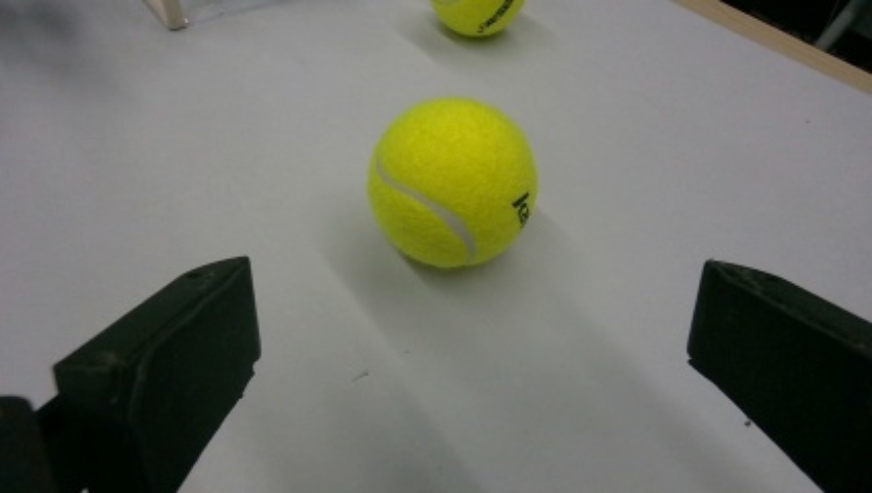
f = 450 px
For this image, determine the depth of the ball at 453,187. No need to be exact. About 15 centimetres.
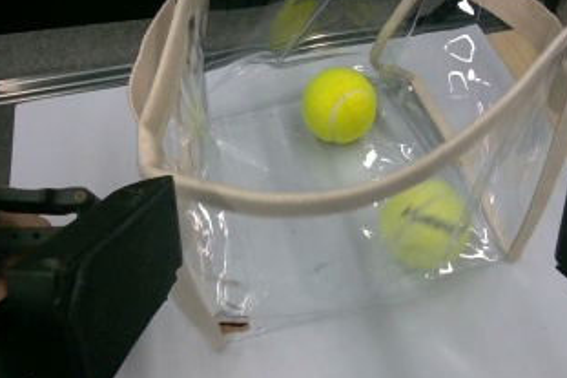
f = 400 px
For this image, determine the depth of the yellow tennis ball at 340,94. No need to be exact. About 33 centimetres.
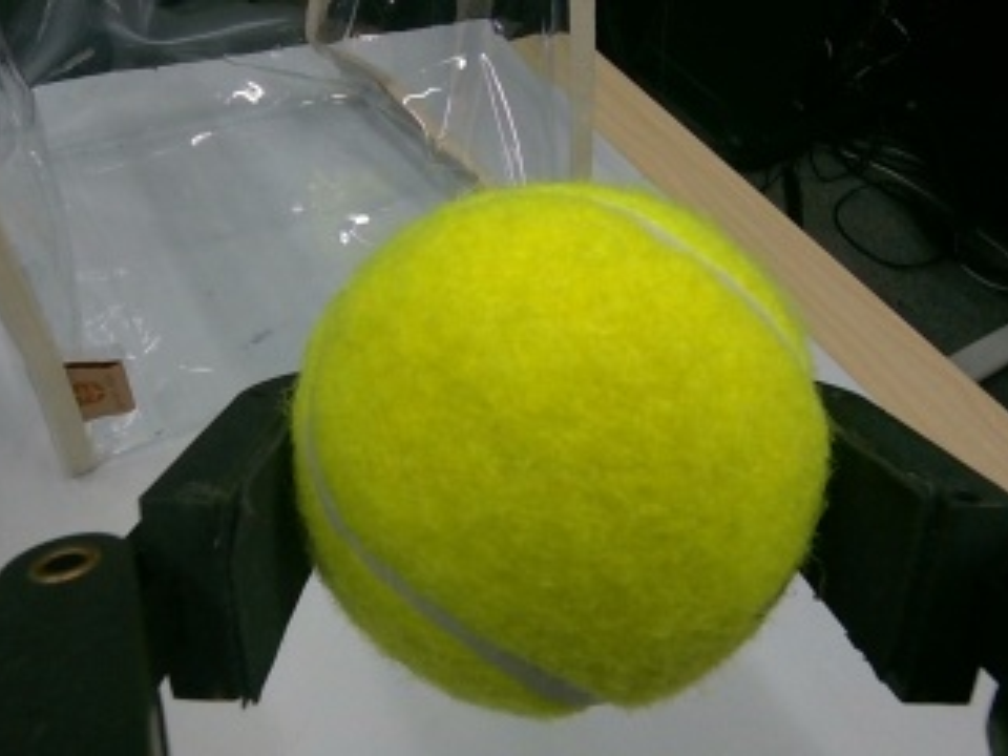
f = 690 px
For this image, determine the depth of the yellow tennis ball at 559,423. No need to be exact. About 6 centimetres.
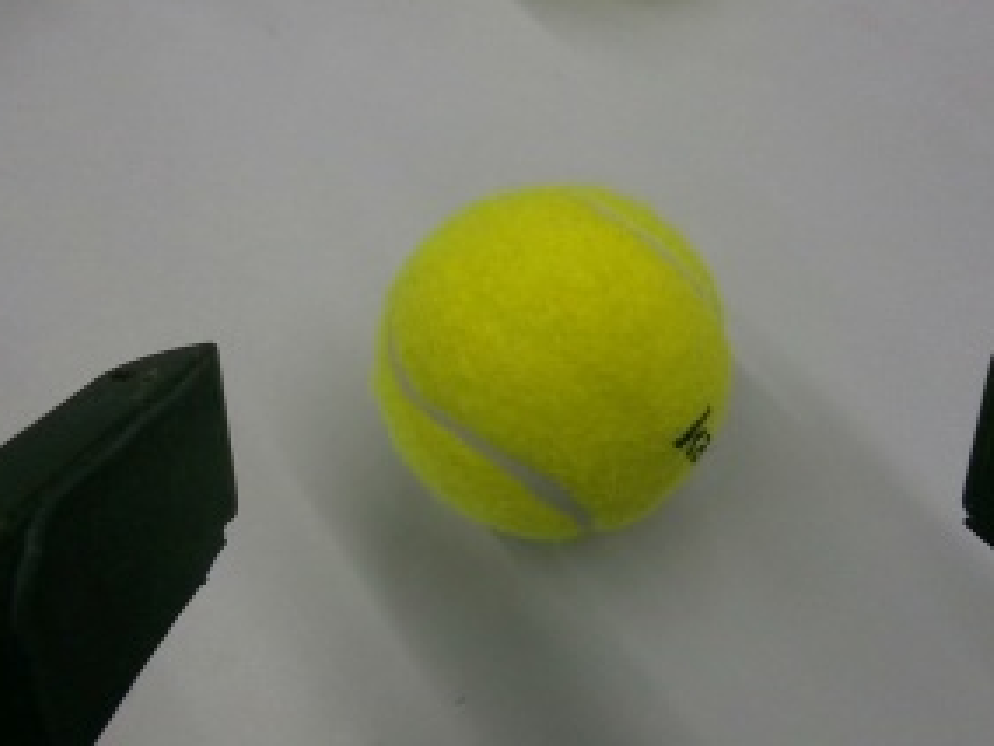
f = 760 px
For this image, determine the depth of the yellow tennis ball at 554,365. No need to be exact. About 11 centimetres.
